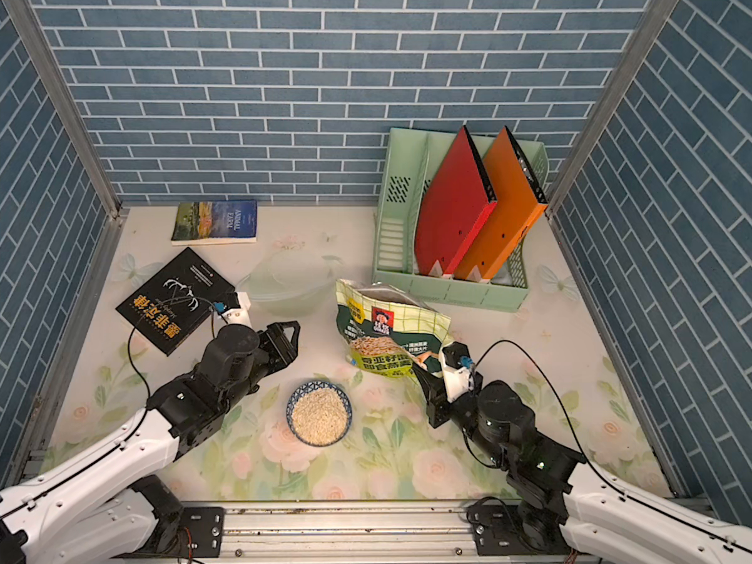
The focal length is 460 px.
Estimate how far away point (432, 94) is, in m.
1.017
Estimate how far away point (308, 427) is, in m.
0.809
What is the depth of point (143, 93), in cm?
101.1
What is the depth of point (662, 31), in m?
0.885
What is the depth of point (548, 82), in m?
0.994
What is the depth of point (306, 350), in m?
0.935
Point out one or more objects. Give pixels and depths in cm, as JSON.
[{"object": "blue patterned ceramic bowl", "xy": [319, 414], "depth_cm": 81.0}, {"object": "orange binder folder", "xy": [514, 186], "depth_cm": 87.8}, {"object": "blue Animal Farm book", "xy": [196, 221], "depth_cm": 118.6}, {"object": "black Murphy's law book", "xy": [168, 307], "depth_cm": 98.7}, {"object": "red binder folder", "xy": [462, 189], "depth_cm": 82.9}, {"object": "mint green file rack", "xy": [411, 154], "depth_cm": 104.1}]
